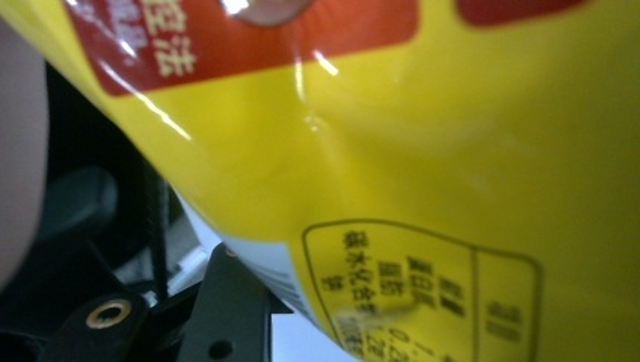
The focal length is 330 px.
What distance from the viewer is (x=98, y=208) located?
25.0cm

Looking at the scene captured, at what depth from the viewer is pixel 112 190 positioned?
269 millimetres

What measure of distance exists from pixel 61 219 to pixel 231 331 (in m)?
0.24

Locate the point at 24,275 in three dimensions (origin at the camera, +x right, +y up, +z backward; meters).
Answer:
(-0.212, -0.067, -0.234)

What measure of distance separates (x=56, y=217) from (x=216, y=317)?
243mm

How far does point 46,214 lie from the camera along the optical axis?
244mm

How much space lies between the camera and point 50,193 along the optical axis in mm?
260

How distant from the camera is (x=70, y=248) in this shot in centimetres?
24.5

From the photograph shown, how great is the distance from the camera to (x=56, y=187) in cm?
26.5

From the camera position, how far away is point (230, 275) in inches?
3.24

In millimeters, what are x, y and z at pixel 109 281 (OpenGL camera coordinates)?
(-189, -90, -294)

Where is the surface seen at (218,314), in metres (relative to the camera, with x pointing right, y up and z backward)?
(-0.022, -0.029, -0.072)

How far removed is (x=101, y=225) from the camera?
25.3cm

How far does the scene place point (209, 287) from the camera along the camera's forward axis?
0.08 meters
